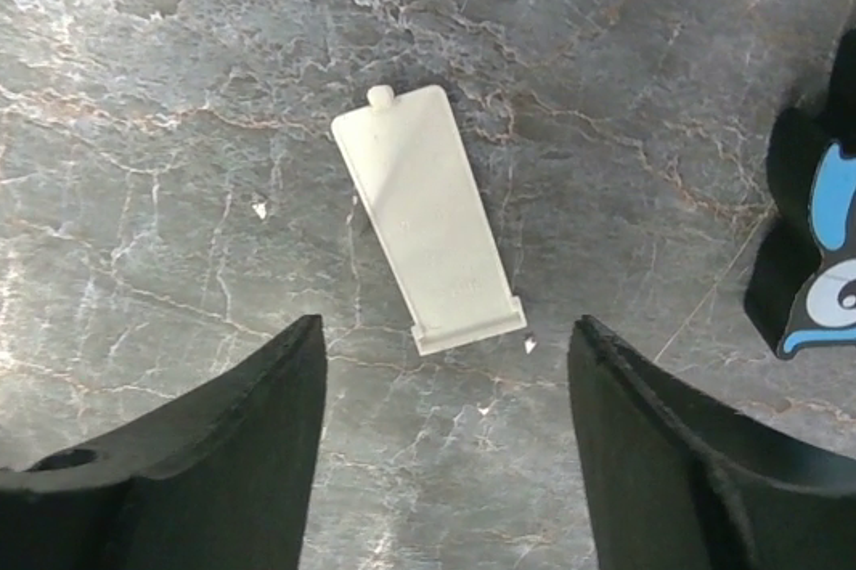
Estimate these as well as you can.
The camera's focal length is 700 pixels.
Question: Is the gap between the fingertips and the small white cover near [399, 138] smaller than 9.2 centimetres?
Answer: yes

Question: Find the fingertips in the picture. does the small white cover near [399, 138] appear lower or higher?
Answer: higher

